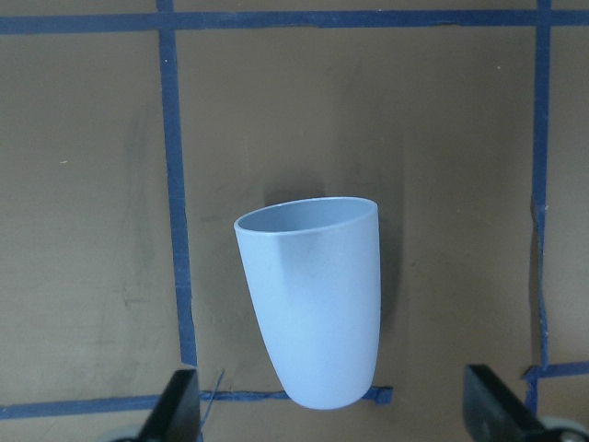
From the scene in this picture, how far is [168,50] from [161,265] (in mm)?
130

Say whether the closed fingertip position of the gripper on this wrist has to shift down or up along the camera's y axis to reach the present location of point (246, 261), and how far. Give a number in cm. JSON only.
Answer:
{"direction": "up", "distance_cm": 3.7}

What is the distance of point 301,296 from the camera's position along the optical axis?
0.712 ft

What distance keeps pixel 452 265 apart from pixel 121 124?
0.747ft

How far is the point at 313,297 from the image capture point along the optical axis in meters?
0.22

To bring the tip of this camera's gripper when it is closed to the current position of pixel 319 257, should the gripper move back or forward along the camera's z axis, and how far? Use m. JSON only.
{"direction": "forward", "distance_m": 0.048}

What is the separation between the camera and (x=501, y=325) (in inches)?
11.50

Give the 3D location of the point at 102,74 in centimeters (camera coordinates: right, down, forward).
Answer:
(-11.4, -8.7, 25.1)

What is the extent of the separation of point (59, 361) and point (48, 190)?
10.9 cm

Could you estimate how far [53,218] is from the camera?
26.0cm

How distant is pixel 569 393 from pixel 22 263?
1.240 ft

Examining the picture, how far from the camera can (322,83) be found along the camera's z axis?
262 millimetres

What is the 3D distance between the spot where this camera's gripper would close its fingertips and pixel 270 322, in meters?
0.08

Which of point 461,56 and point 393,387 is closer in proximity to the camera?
point 461,56

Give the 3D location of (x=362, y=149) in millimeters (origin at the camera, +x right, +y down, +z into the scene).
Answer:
(42, -46, 269)

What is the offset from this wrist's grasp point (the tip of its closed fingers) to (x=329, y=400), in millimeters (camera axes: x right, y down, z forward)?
(7, 42, 79)

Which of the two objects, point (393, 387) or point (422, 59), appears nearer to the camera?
point (422, 59)

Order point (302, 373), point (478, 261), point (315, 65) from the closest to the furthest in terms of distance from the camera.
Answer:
point (302, 373) < point (315, 65) < point (478, 261)

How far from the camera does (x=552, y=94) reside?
0.27 m

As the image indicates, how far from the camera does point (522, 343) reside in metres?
0.29

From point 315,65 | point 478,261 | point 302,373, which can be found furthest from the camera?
point 478,261

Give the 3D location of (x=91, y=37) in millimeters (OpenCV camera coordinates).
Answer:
(-119, -108, 248)

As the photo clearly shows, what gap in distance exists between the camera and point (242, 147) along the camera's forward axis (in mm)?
263

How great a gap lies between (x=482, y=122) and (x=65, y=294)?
28.4cm

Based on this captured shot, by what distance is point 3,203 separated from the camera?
0.840ft

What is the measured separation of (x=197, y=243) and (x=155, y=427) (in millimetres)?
165

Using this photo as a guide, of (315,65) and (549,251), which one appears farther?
(549,251)
